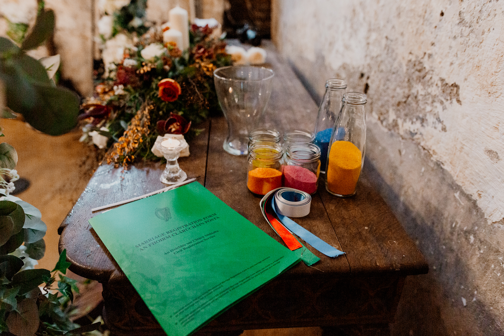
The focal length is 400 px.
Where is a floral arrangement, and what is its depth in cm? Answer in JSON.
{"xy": [151, 89], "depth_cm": 100.7}
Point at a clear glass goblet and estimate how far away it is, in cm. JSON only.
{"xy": [242, 101], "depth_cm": 79.8}
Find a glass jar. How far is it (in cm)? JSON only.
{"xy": [346, 146], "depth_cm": 67.6}
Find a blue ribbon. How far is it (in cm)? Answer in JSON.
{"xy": [306, 235], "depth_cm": 61.3}
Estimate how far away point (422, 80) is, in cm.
77.3
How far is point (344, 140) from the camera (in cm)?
67.9
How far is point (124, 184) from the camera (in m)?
0.733
